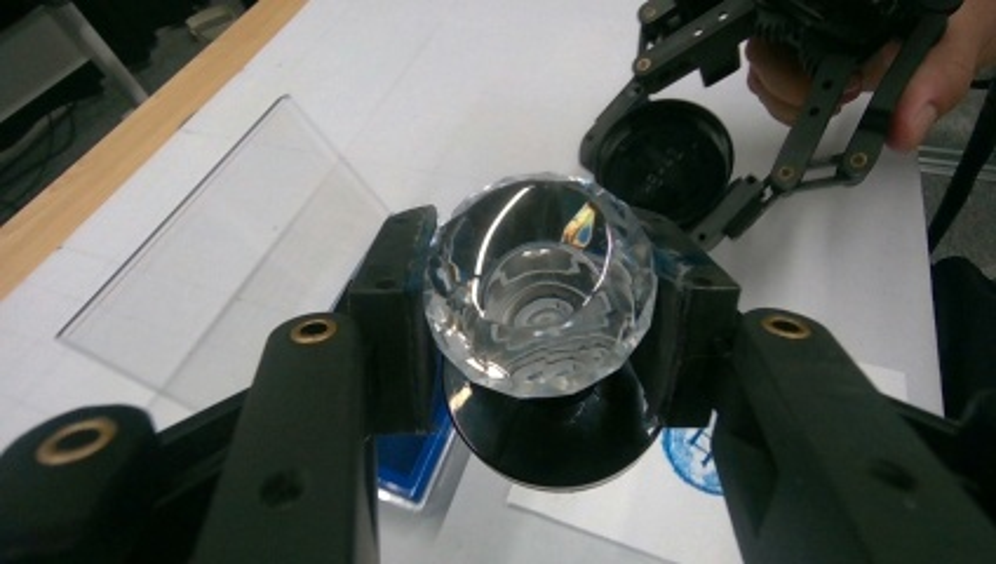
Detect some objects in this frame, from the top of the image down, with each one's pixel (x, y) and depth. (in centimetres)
clear plastic sheet: [353, 215], 31.8 cm
black round base: [593, 435], 10.9 cm
white paper card: [668, 508], 20.1 cm

